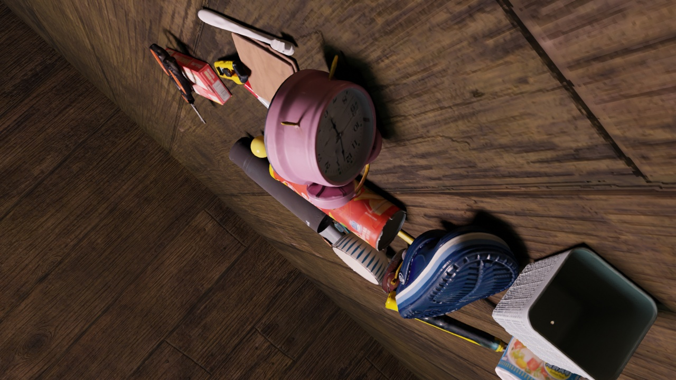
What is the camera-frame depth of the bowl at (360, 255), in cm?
94.3
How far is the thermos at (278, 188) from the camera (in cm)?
96.4
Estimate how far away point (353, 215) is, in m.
0.692
